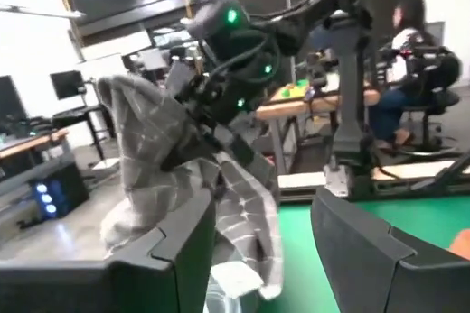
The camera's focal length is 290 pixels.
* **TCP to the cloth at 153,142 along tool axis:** 17.9 centimetres
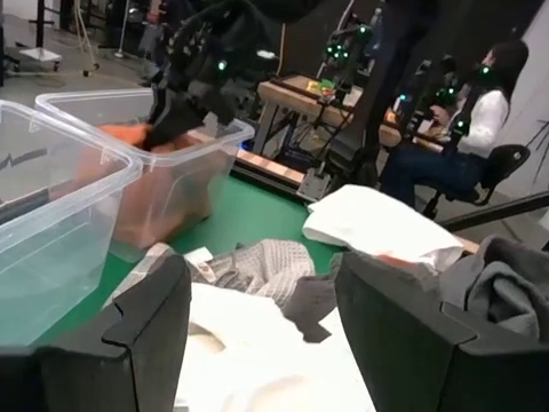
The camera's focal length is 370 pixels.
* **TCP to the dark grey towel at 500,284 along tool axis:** 16.9 centimetres
